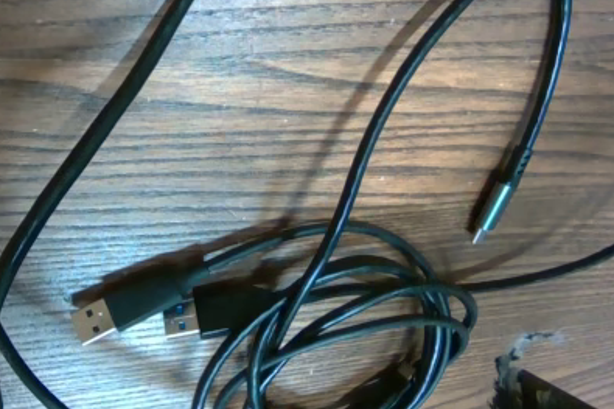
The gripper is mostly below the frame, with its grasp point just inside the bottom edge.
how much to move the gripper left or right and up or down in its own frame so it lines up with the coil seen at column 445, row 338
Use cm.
right by 8.2 / down by 7.0
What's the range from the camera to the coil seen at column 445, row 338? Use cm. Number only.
21.2
